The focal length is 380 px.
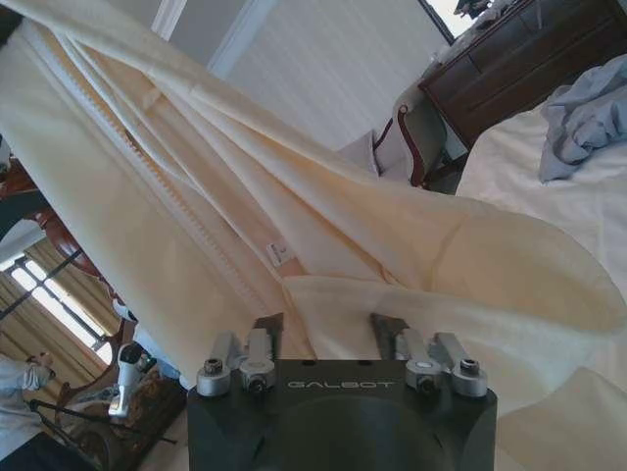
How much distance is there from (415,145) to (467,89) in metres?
0.522

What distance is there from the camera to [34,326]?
13.594ft

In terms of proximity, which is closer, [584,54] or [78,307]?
[584,54]

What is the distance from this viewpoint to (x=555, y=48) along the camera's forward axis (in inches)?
93.70

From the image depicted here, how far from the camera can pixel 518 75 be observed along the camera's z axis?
2555 mm

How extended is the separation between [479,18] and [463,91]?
1.914ft

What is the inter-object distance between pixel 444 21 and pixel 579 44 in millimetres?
1003

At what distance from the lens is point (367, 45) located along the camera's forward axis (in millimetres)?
3375

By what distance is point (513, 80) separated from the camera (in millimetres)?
2589

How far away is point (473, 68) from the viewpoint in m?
2.658

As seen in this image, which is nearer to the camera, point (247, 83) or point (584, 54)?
point (584, 54)

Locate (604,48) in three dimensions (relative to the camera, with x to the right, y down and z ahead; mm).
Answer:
(1769, -1138, 2279)

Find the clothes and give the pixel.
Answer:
(323, 295)

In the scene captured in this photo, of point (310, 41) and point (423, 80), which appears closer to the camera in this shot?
point (423, 80)

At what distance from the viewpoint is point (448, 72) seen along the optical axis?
274.6cm

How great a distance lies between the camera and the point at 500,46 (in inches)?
98.88

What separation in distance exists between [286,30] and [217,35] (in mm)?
708

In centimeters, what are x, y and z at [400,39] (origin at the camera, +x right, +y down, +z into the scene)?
(77.0, -168.2, 322.3)
